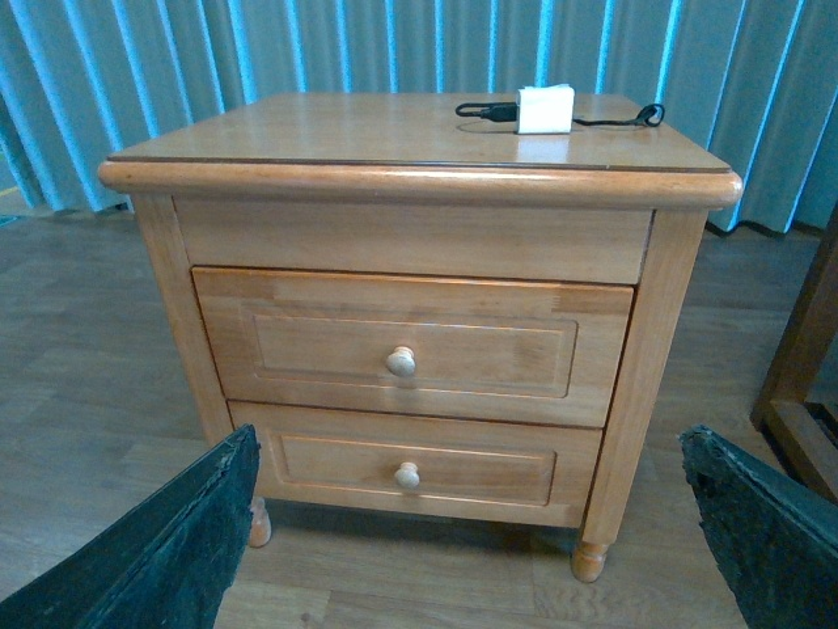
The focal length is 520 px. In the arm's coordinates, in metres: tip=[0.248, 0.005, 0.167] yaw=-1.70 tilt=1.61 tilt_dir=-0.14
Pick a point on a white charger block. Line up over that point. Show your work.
White charger block: pixel (546, 108)
Spot straight below the gripper: below the image
Error right in the image ≈ 0.105 m
Error up in the image ≈ 0.418 m
Image right, in the arm's axes = (cos(yaw), sin(yaw)) = (cos(-1.70), sin(-1.70)) = (-0.129, -0.992)
Image up, in the arm's axes = (-sin(yaw), cos(yaw)) = (0.992, -0.129)
Move = error right × image right + error up × image up = 0.105 × (-0.129, -0.992) + 0.418 × (0.992, -0.129) = (0.401, -0.158) m
Target = tip + move = (0.248, 0.005) + (0.401, -0.158) = (0.649, -0.153) m
Length of the move = √(0.401² + (-0.158)²) = 0.431 m
Lined up already (within 0.02 m)? 0.431 ≥ 0.02, so no
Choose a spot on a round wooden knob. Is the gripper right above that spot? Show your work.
Round wooden knob: pixel (402, 363)
Spot straight below the gripper: below the image
Error right in the image ≈ -0.028 m
Error up in the image ≈ 0.304 m
Image right, in the arm's axes = (cos(yaw), sin(yaw)) = (cos(-1.70), sin(-1.70)) = (-0.129, -0.992)
Image up, in the arm's axes = (-sin(yaw), cos(yaw)) = (0.992, -0.129)
Move = error right × image right + error up × image up = -0.028 × (-0.129, -0.992) + 0.304 × (0.992, -0.129) = (0.305, -0.011) m
Target = tip + move = (0.248, 0.005) + (0.305, -0.011) = (0.553, -0.006) m
Length of the move = √(0.305² + (-0.011)²) = 0.305 m
Lined up (within 0.02 m)? 0.305 ≥ 0.02, so no
